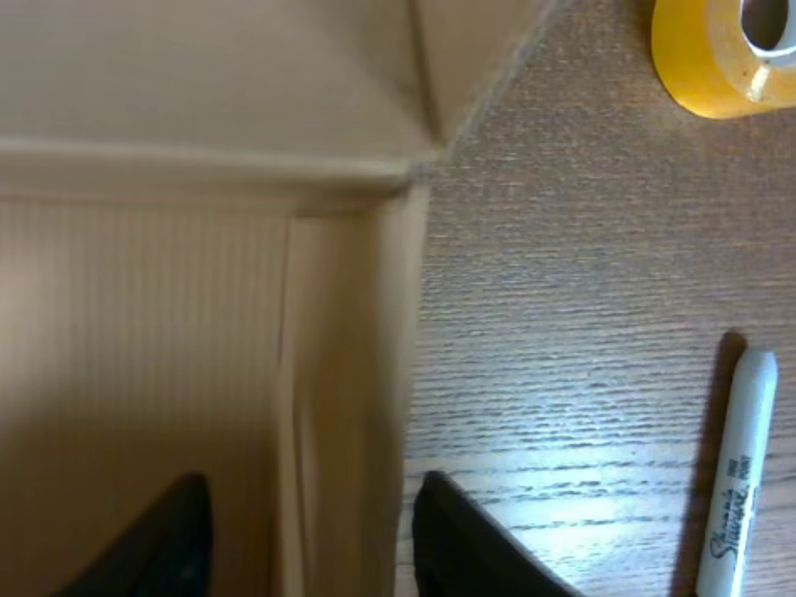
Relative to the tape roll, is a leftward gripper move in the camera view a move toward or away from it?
Away from.

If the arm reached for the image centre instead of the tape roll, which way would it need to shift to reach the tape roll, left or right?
Right.

